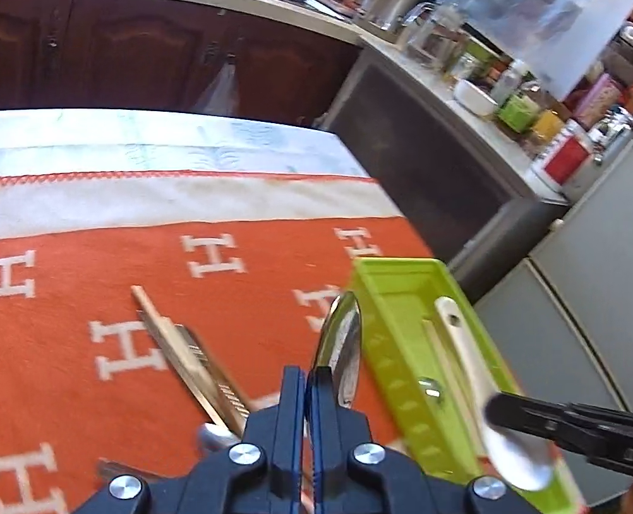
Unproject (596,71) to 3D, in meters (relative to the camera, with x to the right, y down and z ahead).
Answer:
(0.786, -0.528, 0.788)

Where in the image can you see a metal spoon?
(342, 345)

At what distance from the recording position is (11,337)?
18.9 cm

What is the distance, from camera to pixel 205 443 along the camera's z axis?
0.211m

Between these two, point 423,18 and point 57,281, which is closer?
point 57,281

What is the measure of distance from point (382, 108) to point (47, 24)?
31.23 inches

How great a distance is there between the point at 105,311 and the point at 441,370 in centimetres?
29.3

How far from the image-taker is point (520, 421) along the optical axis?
172 millimetres

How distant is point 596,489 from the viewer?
530 mm

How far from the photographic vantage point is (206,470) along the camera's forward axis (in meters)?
0.070

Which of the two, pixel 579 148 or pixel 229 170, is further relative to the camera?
pixel 579 148

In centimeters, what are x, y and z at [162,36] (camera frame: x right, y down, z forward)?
(-32.4, -47.1, 68.5)

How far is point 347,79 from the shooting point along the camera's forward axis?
1.041 m

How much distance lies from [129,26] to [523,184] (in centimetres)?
83.7

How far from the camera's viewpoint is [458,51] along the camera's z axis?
36.88 inches

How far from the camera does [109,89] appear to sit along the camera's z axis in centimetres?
70.7

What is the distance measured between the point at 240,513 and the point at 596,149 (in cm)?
88.1

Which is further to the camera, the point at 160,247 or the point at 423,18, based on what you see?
the point at 423,18
